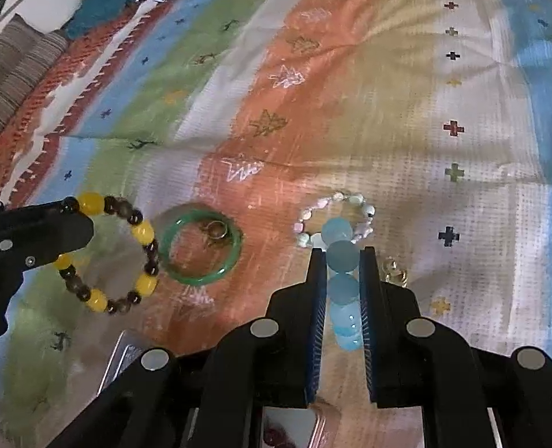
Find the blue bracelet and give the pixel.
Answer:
(340, 295)

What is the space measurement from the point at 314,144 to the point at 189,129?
0.507ft

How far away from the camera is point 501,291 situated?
217mm

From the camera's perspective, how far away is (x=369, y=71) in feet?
1.178

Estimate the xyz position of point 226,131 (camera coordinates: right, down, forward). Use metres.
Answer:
(-0.056, -0.098, 0.377)

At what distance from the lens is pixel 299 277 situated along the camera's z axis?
0.277 meters

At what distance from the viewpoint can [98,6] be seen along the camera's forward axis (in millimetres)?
680

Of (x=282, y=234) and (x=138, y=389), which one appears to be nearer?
(x=138, y=389)

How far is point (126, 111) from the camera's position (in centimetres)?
45.2

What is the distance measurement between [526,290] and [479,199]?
3.33 inches

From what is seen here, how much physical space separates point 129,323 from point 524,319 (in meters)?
0.317

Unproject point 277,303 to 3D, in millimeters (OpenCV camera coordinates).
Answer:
(0, 22, 95)

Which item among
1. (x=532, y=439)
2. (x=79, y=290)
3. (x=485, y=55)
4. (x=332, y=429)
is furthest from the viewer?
(x=485, y=55)

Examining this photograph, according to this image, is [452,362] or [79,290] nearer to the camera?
[452,362]

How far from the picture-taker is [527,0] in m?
0.354

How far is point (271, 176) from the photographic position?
32.2 centimetres

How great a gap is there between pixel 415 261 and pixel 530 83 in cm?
24.7

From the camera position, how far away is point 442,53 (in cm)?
34.1
